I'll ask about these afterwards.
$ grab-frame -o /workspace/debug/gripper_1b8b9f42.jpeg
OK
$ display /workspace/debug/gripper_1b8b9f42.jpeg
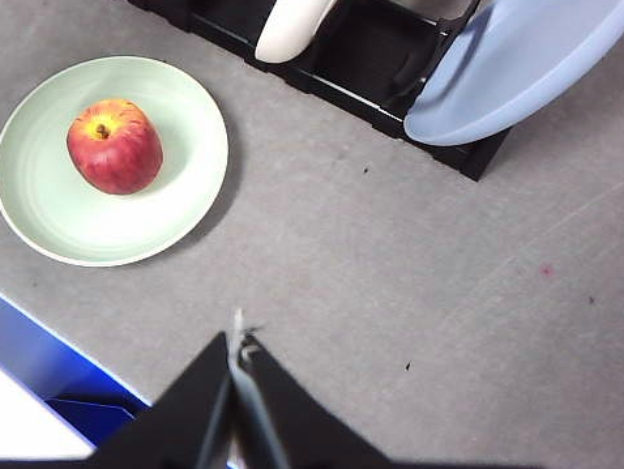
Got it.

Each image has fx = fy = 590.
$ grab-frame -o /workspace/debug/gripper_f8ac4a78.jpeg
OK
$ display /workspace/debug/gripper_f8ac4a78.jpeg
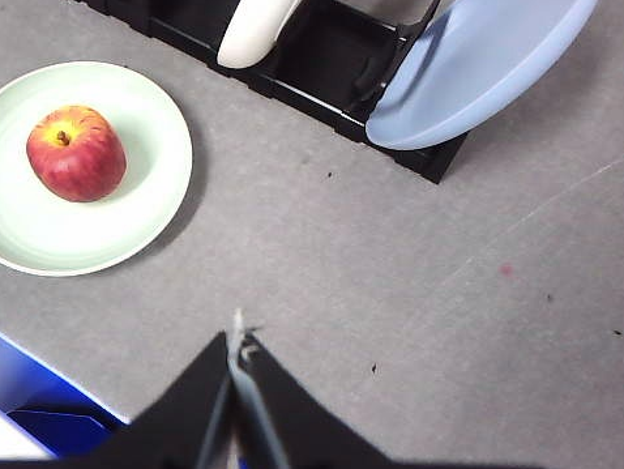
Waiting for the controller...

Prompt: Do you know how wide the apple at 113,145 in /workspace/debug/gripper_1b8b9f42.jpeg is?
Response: ~2.7 inches

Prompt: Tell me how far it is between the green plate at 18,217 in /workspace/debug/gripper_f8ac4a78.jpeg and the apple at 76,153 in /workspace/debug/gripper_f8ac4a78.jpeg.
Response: ~3.6 inches

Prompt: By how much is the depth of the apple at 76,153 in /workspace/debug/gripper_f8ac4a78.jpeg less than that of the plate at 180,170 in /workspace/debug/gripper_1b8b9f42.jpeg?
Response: 2.7 inches

